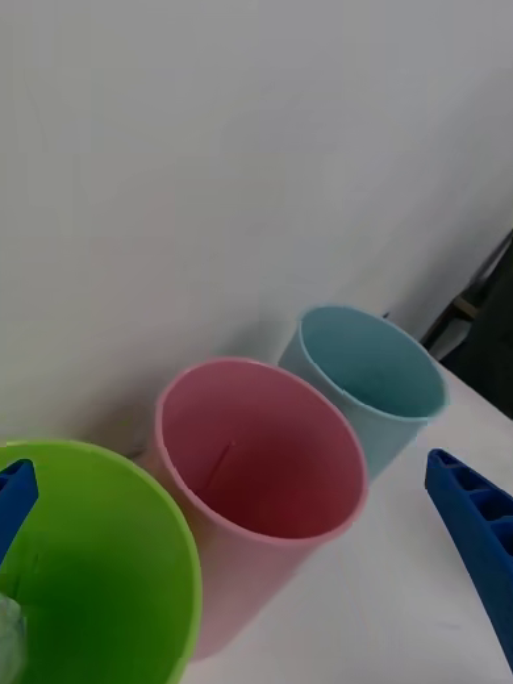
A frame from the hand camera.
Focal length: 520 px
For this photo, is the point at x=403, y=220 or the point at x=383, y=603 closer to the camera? the point at x=383, y=603
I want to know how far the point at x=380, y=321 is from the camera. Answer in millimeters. 584 mm
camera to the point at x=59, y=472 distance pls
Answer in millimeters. 323 mm
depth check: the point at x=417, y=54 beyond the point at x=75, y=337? yes
